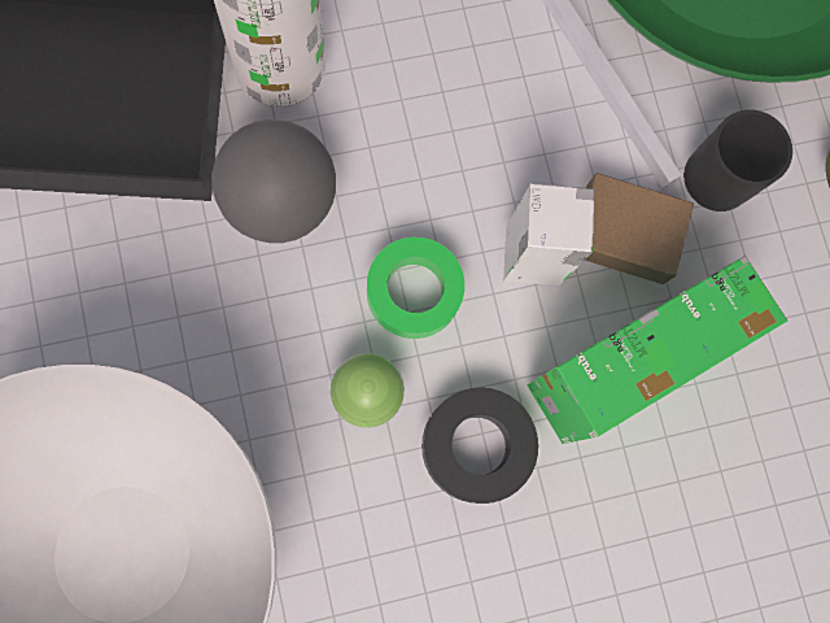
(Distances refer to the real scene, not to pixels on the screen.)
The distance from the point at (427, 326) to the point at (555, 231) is 92mm.
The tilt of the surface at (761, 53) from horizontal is 20°.
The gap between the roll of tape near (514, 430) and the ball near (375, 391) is 17mm.
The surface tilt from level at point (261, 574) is 64°.
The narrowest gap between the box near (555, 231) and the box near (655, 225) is 4mm.
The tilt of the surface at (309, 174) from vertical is 51°.
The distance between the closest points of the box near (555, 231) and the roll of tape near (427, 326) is 25mm.
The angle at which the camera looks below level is 79°.
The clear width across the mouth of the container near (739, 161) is 39mm.
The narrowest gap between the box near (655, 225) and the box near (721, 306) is 10mm.
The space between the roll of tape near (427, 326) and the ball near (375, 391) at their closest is 17mm.
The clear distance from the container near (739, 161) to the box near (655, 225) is 12mm.
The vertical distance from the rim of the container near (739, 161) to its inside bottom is 47mm.
